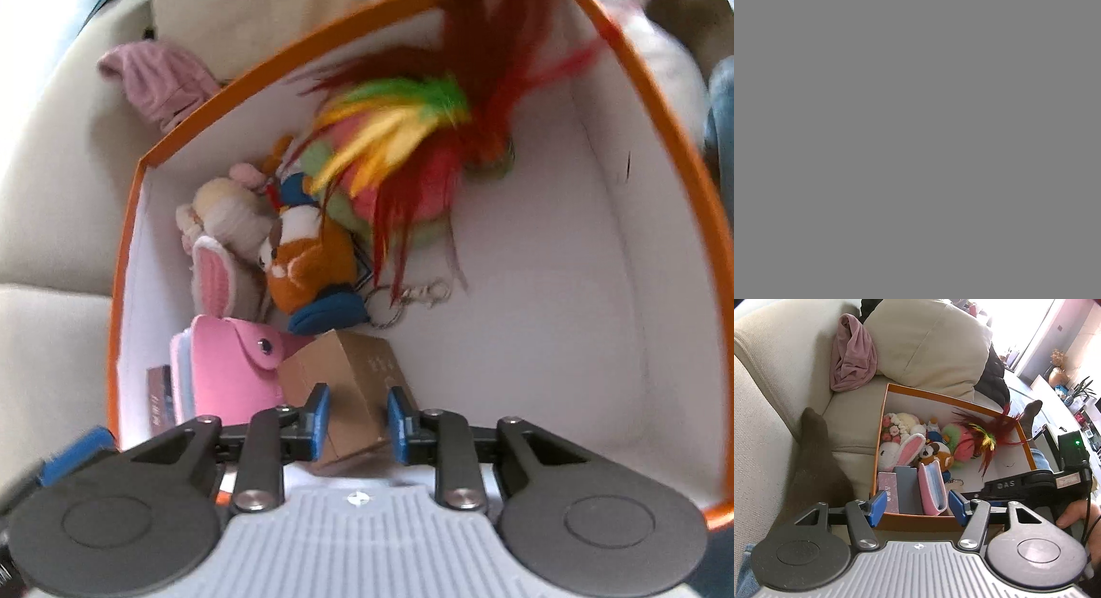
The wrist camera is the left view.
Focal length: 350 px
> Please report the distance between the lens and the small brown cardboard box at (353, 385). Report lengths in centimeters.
14 cm
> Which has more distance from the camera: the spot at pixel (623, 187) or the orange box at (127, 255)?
the orange box at (127, 255)
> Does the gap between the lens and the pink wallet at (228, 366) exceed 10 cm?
yes
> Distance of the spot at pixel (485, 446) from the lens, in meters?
0.08 m
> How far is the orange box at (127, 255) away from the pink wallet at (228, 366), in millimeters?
112 mm
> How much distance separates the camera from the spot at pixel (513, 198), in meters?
0.19 m
